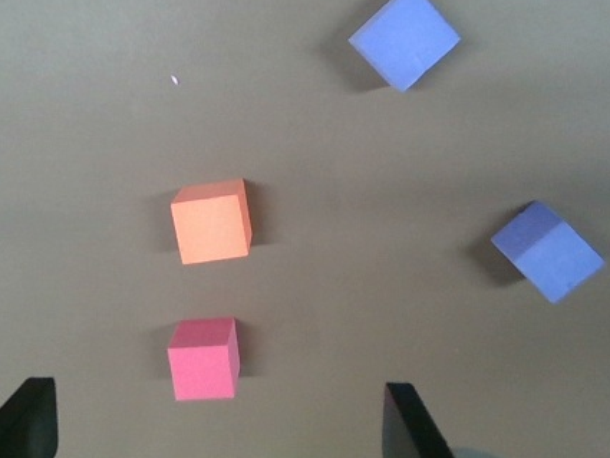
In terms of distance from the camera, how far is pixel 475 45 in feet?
1.691

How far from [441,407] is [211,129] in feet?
1.288

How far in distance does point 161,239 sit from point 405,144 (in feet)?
0.860

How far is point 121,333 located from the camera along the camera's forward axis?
1.966 feet

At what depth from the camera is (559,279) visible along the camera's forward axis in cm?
52.6

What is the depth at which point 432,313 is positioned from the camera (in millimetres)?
602

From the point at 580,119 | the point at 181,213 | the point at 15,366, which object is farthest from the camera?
the point at 15,366

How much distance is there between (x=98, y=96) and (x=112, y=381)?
12.46 inches

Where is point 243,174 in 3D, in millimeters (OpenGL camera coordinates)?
(-62, 54, -547)

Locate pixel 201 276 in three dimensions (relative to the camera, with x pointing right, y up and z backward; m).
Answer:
(-0.109, -0.049, -0.580)

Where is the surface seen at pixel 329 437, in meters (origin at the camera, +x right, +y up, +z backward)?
(0.026, -0.236, -0.648)

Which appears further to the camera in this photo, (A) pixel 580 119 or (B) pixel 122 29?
(A) pixel 580 119

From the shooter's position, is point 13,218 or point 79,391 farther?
point 79,391

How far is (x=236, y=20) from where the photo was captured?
49.9 centimetres

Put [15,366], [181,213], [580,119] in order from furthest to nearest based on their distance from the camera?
[15,366] > [580,119] > [181,213]

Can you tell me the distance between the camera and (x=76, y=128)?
525 mm

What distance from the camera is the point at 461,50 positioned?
0.517m

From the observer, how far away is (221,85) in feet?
1.698

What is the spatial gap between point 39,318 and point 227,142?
0.941ft

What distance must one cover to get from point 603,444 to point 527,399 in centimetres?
10.5

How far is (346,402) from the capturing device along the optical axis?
24.97 inches

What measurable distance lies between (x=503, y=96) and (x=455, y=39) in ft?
0.345

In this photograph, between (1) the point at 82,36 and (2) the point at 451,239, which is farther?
(2) the point at 451,239
